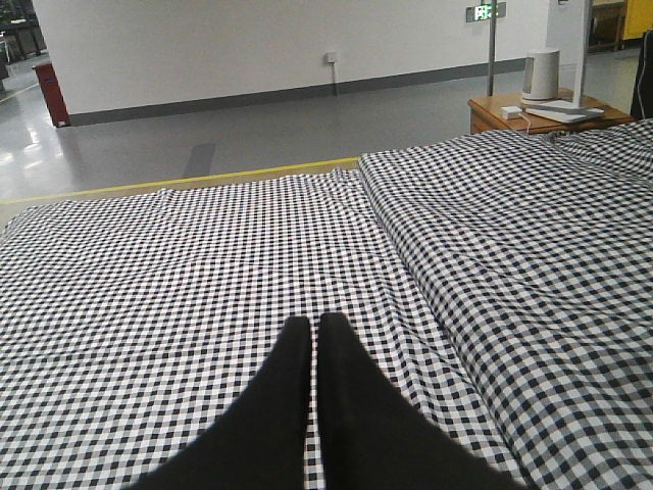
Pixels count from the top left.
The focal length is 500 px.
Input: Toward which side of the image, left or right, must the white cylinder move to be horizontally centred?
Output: Left.
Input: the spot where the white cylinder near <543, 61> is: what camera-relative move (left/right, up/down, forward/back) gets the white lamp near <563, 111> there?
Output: Left: 3.0 centimetres, then up: 19.6 centimetres, then forward: 8.7 centimetres.
